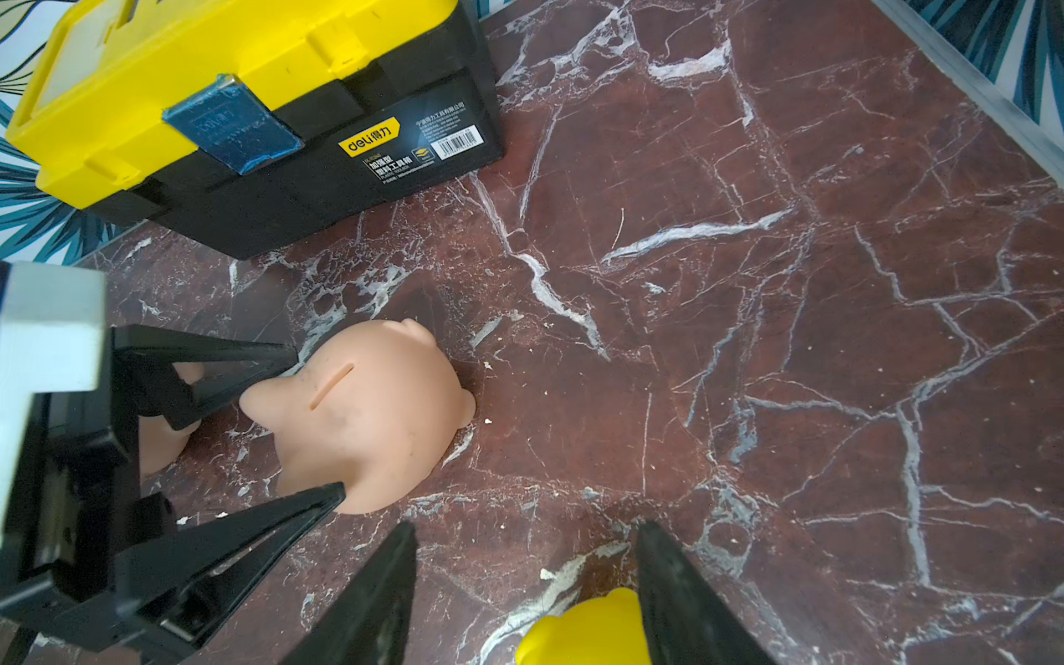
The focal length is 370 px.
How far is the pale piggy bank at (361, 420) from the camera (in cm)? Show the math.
True size ≈ 9.8 cm
Opposite edges: (318, 349), (406, 494)
Size in the image = sqrt((406 - 318)^2 + (494 - 349)^2) = 170 px
Depth = focal length * true size / size in the image = 370 * 9.8 / 170 = 21.3 cm
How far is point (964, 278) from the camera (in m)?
0.217
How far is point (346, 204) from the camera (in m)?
0.373
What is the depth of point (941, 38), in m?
0.262
